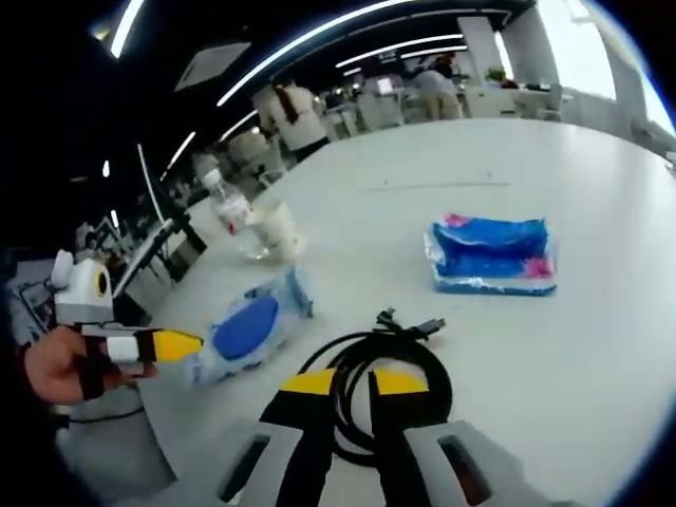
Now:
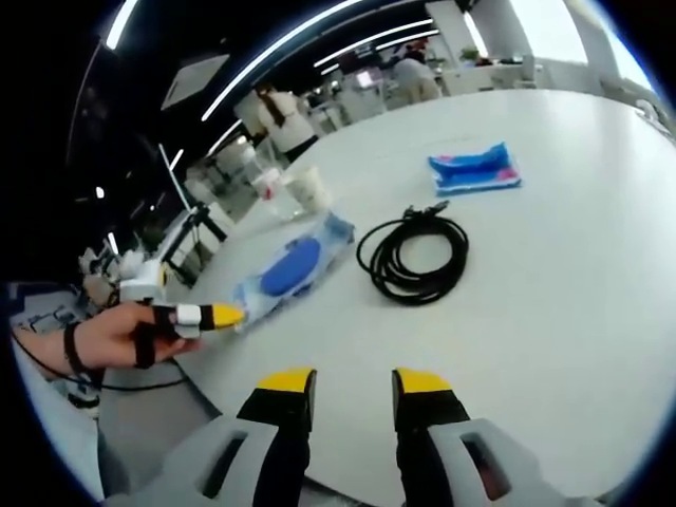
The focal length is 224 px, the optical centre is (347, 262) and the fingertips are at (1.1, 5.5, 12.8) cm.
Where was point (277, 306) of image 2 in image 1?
[227, 375]
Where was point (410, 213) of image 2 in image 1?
[385, 321]
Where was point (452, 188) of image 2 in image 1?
[457, 282]
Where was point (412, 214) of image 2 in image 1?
[388, 324]
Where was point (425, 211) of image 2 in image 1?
[406, 329]
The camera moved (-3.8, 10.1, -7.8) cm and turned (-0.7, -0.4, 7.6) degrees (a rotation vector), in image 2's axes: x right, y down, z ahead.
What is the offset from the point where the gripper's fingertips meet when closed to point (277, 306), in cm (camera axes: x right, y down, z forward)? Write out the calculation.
Match in image 1: (227, 375)
Lens distortion: too large to triangulate
Estimated depth ≈ 28.4 cm
Right of the camera ≈ -9.3 cm
Down from the camera ≈ 5.9 cm
Offset = (right, down, depth) - fingertips = (-9.3, 5.9, 28.4) - (1.1, 5.5, 12.8) = (-10.4, 0.4, 15.6) cm
Between the fingers? no
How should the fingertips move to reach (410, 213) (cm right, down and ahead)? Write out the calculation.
Match in image 1: (385, 321)
Lens distortion: small
With the camera's turn undone = (385, 321) rotated by (0.7, 0.4, -7.6) degrees = (394, 313)
Parallax in y = 313 - 213 = 100 px
Pixels from centre = 313 - 262 = 51 px
Depth = (focal length × move down - pixels from centre × move ahead) / parallax = (224 × 10.1 - 51 × (-7.8)) / 100 = (2262.4 - (-397.8)) / 100 = 2660.2 / 100 = 26.6 cm
Right of the camera ≈ 7.9 cm
Down from the camera ≈ -6.1 cm
Offset = (right, down, depth) - fingertips = (7.9, -6.1, 26.6) - (1.1, 5.5, 12.8) = (6.8, -11.6, 13.8) cm
Between the fingers? no
